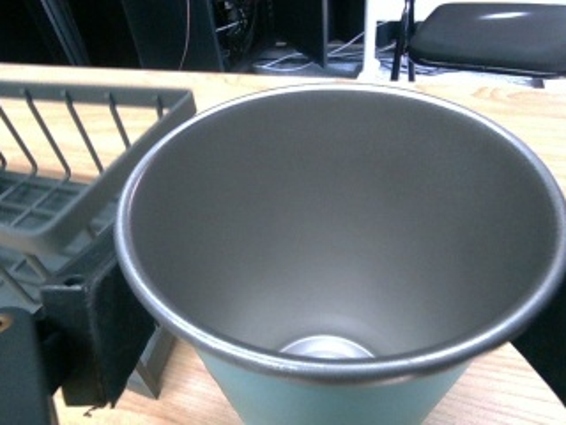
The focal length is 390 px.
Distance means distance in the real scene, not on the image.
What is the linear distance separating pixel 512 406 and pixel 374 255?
96 millimetres

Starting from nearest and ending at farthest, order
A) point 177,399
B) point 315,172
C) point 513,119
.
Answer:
point 315,172 < point 177,399 < point 513,119

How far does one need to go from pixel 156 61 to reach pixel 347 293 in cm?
139.8

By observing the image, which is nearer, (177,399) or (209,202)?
(209,202)

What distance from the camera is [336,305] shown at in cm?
14.6

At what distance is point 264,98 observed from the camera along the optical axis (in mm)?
103

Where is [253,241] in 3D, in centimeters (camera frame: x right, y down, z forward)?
(-0.9, 0.9, 12.1)

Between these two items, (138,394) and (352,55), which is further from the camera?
(352,55)

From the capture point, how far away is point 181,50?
54.57 inches

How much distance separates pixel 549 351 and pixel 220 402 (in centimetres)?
13.7

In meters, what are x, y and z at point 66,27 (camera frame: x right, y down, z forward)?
(-0.736, -0.628, 1.295)

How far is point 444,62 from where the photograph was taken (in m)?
0.886

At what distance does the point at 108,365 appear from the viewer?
0.216 ft

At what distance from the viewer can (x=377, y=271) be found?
0.128 m

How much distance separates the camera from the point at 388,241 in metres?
0.120

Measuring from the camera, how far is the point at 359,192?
0.118 meters

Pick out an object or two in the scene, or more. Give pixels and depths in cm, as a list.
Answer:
- cup [342, 231]: 12.8 cm
- basket [41, 98]: 19.8 cm

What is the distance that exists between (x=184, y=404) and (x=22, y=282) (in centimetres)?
11.0
